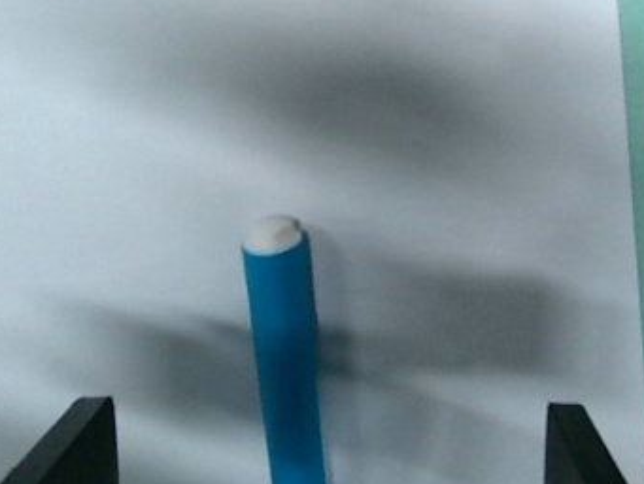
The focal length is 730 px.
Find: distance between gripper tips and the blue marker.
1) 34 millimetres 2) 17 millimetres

1)

